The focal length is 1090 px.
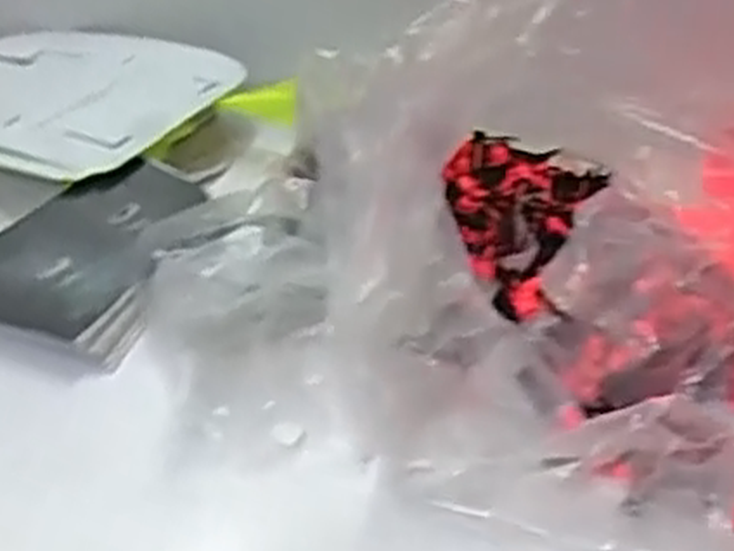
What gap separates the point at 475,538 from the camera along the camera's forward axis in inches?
24.22

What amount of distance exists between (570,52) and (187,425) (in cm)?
36.1

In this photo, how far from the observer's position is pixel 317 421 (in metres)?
0.696

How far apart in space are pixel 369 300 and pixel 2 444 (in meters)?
0.237

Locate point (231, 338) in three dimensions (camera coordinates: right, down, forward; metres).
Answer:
(-0.090, 0.041, 0.721)

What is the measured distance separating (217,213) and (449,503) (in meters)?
0.347

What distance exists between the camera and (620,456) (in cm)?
66.9

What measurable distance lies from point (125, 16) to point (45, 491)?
0.743 metres

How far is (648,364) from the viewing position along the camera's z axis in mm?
736

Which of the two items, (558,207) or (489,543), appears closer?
(489,543)

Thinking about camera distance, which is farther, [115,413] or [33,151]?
[33,151]

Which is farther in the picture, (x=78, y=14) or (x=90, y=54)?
(x=78, y=14)

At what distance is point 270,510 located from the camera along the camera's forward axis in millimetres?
629

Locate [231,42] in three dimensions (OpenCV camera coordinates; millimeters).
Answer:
(-158, -270, 1251)

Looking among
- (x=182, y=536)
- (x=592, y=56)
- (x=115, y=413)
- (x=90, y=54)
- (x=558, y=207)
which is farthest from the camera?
(x=90, y=54)

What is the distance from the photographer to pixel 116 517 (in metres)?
0.612

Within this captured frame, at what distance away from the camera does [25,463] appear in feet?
2.104

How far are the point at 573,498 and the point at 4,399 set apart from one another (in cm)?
36.0

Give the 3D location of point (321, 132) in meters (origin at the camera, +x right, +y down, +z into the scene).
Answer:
(-0.033, -0.103, 0.785)

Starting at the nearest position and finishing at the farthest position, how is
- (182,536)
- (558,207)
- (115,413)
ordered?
(182,536), (115,413), (558,207)

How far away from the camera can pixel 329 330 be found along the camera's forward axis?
737 millimetres

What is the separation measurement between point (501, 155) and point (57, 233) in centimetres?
39.6

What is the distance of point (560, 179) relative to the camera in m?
0.946
